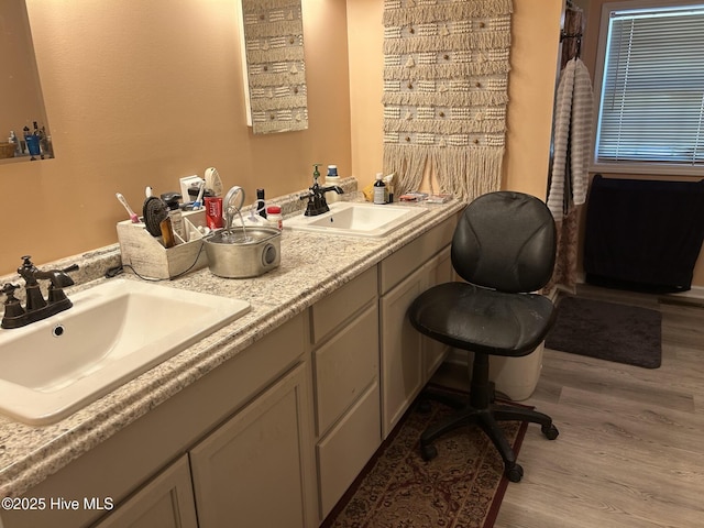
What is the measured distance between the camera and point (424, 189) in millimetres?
2863

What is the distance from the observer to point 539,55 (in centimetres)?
244

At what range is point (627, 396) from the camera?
8.77 ft

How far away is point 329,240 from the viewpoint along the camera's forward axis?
2051mm

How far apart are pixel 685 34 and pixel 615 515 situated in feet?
10.8

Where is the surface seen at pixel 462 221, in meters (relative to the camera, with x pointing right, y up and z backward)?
(0.48, 0.18, -2.40)

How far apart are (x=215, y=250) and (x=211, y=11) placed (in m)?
0.94

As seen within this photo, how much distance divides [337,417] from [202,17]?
4.75 feet

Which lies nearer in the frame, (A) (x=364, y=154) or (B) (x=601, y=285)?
(A) (x=364, y=154)

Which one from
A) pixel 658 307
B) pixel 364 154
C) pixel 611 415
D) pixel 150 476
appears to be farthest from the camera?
pixel 658 307

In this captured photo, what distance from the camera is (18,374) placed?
48.1 inches

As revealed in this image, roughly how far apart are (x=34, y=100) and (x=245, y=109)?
33.8 inches

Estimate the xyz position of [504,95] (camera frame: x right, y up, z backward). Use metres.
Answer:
(0.69, 0.77, -2.52)

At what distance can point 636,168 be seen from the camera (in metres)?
4.00

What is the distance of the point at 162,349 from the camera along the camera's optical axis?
113cm

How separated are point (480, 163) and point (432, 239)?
1.61 feet

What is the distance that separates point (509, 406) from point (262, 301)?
1454 millimetres

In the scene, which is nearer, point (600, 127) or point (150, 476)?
point (150, 476)

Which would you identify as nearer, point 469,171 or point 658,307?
point 469,171

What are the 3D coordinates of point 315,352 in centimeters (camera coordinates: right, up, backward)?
(-11, -26, -162)

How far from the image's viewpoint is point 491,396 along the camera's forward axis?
2.48 metres

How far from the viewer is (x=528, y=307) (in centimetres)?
220

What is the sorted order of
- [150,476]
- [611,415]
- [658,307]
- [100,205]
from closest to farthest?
1. [150,476]
2. [100,205]
3. [611,415]
4. [658,307]
